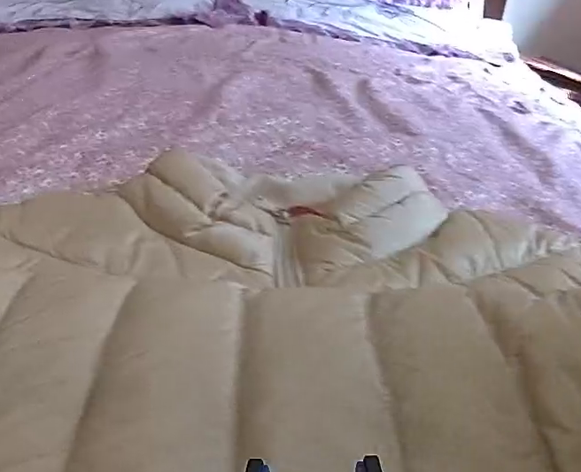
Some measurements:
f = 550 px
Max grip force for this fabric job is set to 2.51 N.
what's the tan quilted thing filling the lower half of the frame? It's a puffer jacket with a stand-up collar.
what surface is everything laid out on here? A bed with a pink floral-patterned cover.
How do the spot at <486, 201> and the bed at pixel <144, 106> compare, which is closer to the camera? The spot at <486, 201>
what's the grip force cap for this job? 2.51 N
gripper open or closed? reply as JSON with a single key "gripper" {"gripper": "open"}
